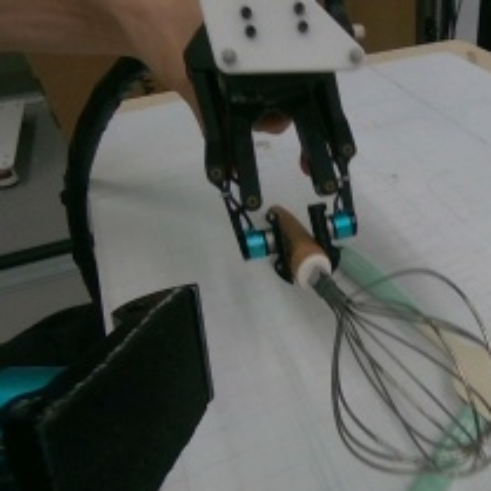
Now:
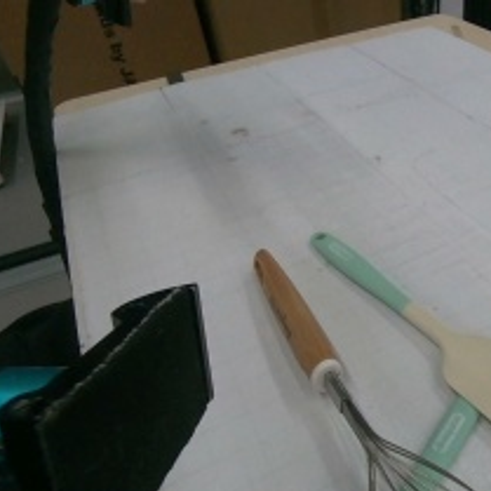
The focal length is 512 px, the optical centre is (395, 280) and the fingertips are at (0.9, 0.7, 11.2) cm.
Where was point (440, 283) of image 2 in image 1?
[451, 297]
